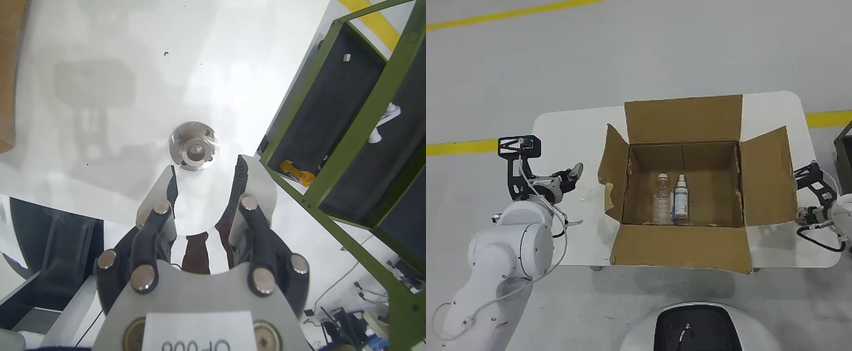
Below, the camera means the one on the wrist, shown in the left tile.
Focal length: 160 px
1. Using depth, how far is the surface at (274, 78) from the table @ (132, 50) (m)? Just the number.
0.139
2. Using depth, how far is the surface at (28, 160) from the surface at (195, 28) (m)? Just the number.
0.224
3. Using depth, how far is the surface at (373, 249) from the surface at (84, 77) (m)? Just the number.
2.437
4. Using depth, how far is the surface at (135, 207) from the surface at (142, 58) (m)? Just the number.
0.168
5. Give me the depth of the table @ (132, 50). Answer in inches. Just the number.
5.4
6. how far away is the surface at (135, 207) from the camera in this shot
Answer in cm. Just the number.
20.8
